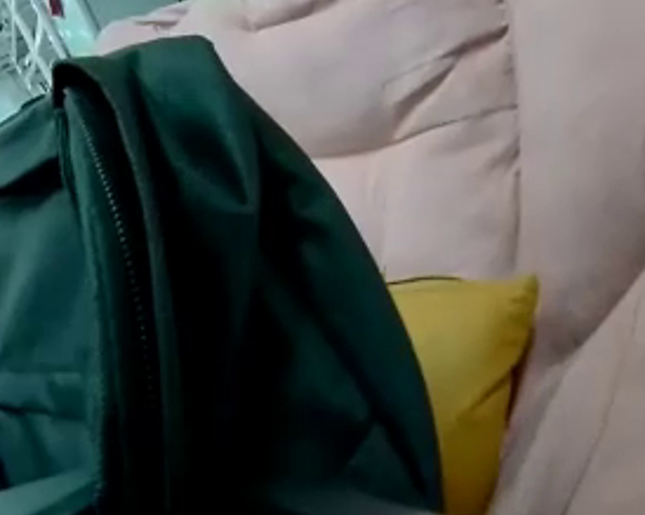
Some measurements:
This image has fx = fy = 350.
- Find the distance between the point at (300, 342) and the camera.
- 4.2 in
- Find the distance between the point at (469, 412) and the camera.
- 8.3 in
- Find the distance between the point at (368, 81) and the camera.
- 12.8 in
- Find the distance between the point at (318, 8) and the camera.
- 12.5 in
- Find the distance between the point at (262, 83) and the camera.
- 13.9 in
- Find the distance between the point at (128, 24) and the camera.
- 16.1 in
